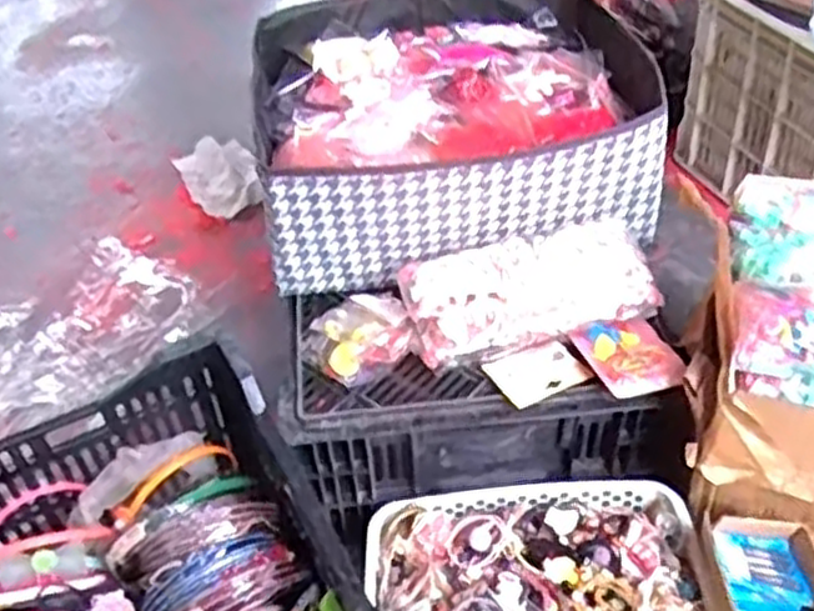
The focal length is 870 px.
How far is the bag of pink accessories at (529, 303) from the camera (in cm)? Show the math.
Opposite edges: (408, 318), (645, 258)
Actual span ≈ 23.4 cm
Span in the image = sqrt((645 - 408)^2 + (318 - 258)^2) = 244 px
Depth = focal length * actual span / span in the image = 870 * 23.4 / 244 = 83.4 cm
